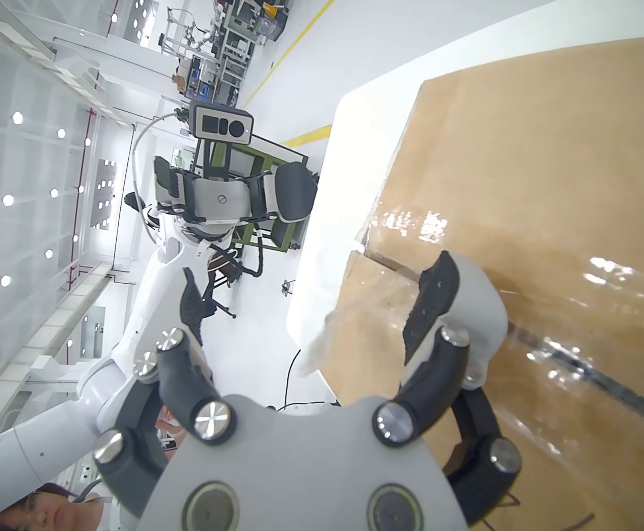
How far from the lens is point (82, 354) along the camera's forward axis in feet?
17.65

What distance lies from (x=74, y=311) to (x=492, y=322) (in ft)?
24.15

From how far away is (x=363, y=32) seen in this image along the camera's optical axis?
1.78m

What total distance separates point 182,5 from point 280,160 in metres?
5.49

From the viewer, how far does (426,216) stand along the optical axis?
0.13 meters

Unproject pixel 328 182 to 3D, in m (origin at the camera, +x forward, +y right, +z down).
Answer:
(0.560, 0.035, -0.173)

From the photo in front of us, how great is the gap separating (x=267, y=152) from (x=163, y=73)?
186.71 inches

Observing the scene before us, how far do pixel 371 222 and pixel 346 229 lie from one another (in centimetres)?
31.6

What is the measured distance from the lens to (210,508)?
0.04 m

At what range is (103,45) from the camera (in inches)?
155.14

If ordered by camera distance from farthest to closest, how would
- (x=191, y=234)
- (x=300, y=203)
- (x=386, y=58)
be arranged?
(x=386, y=58)
(x=191, y=234)
(x=300, y=203)

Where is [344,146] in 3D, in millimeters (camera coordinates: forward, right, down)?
(524, 69, -245)

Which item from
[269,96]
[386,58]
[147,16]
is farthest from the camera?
[147,16]

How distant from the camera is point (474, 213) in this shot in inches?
4.34

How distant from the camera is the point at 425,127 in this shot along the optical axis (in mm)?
140

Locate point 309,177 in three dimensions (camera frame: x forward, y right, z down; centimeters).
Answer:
(24.5, -0.5, -8.1)

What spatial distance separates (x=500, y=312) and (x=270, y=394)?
2.47m

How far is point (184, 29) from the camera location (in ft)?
14.40

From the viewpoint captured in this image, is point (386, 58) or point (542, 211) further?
point (386, 58)

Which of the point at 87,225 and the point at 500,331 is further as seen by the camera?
the point at 87,225

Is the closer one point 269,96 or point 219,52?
point 269,96

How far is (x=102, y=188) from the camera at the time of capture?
541.0 centimetres

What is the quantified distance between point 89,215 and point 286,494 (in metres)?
7.58
